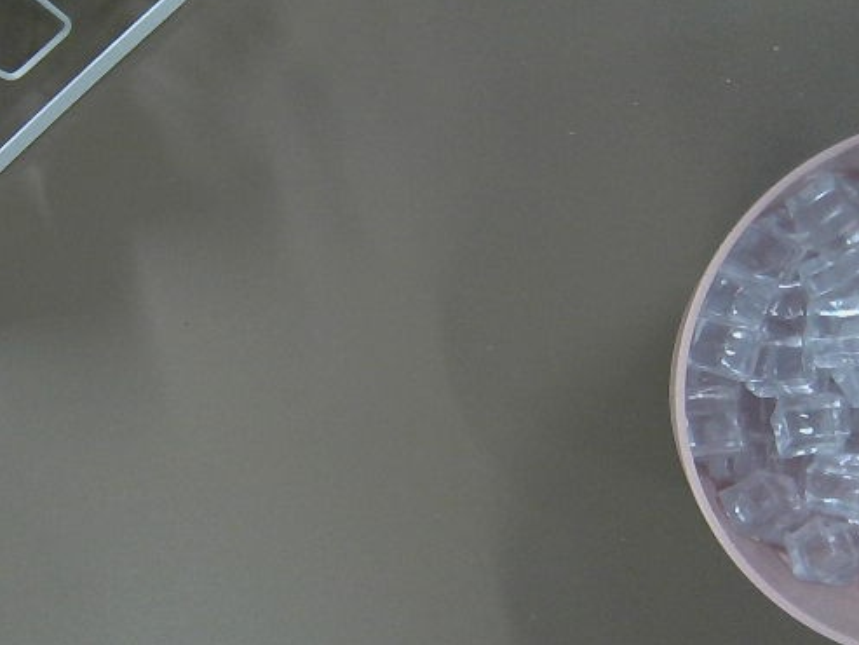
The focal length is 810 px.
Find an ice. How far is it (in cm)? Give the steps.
Location: (830, 551)
Edge pixels: (809, 518), (845, 584)
Apparent span = √((845 − 809)² + (584 − 518)²) = 75 px
True span ≈ 3.1 cm
Distance = focal length × true span / apparent span = 810 × 3.1 / 75 = 33.5 cm
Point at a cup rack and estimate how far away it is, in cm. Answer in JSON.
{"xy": [56, 46], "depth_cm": 42.0}
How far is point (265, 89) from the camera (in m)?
0.409
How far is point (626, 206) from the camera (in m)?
0.389
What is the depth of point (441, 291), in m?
0.402
